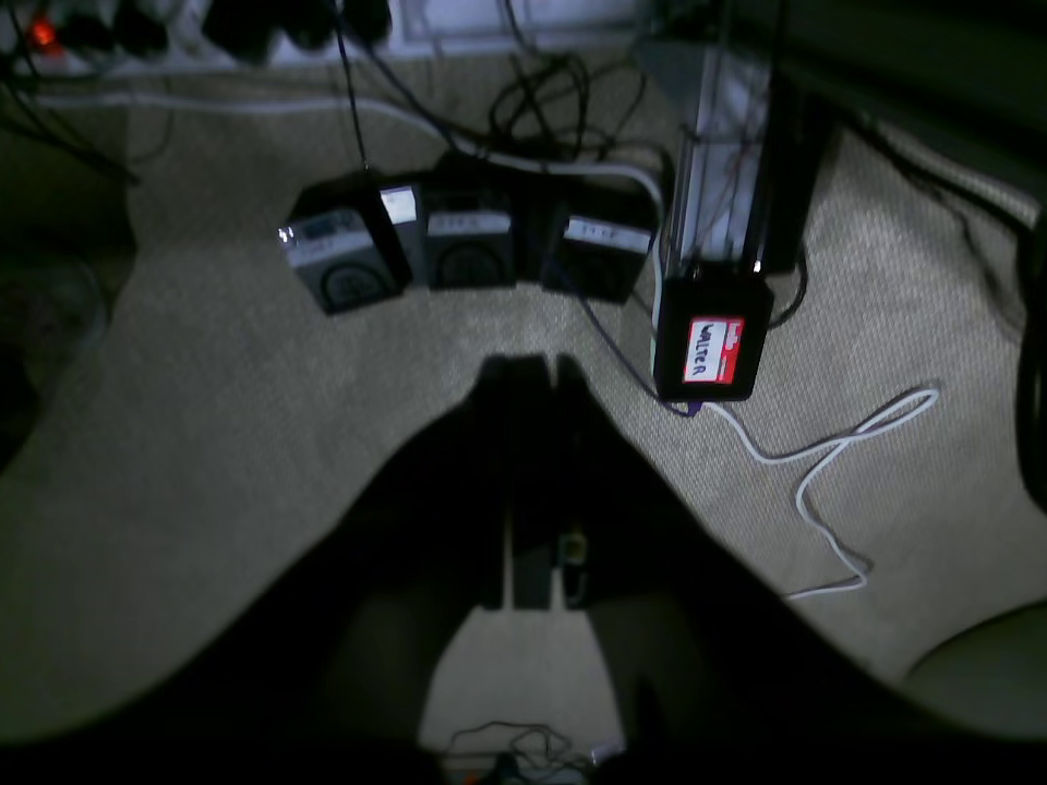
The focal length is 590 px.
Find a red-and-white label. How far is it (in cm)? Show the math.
Location: (713, 346)
Edge pixels: (707, 381), (718, 316)
Apparent size = √((718 - 707)² + (381 - 316)²) = 66 px
Physical size ≈ 6.7 cm
Depth = focal length · physical size / apparent size = 590 · 6.7 / 66 = 59.9 cm
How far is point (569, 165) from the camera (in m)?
0.56
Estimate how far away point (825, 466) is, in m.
0.79
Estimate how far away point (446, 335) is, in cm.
68.7
